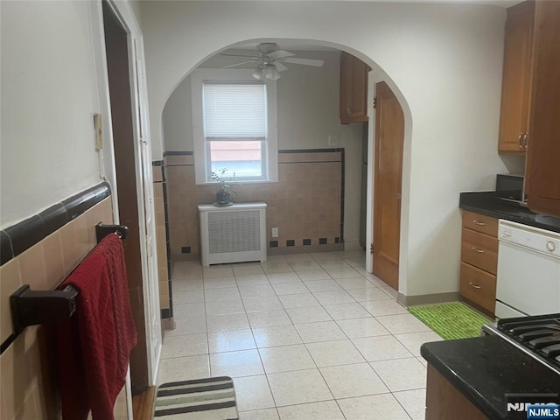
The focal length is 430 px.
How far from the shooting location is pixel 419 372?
2654 millimetres

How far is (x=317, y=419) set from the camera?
221 centimetres

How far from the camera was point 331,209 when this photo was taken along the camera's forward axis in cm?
540

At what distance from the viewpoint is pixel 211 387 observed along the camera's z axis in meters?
2.53

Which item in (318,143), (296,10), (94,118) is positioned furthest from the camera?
(318,143)

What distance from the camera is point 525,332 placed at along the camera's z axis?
1238 millimetres

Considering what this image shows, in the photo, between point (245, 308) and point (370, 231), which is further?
point (370, 231)

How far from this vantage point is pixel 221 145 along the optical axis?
16.7ft

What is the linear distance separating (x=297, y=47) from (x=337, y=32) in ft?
6.01

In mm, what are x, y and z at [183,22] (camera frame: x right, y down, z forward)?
(-664, -1289, 2971)

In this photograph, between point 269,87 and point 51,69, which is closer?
point 51,69

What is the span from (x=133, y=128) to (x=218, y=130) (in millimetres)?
2770

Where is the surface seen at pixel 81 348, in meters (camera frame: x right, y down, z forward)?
(-0.39, 0.27, 0.84)

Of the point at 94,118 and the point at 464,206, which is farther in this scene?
the point at 464,206

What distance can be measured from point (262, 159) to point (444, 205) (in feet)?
7.73

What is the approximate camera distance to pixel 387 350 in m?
2.94

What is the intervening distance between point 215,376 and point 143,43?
2186mm

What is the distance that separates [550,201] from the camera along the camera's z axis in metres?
0.93

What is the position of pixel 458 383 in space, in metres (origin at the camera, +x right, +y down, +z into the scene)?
(0.45, 0.43, 1.08)

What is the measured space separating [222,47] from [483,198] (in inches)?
94.4

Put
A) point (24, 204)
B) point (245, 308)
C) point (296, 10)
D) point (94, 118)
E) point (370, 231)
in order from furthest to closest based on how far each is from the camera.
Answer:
point (370, 231) > point (245, 308) > point (296, 10) > point (94, 118) > point (24, 204)

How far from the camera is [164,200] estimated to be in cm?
315

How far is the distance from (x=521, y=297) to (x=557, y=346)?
2061 millimetres
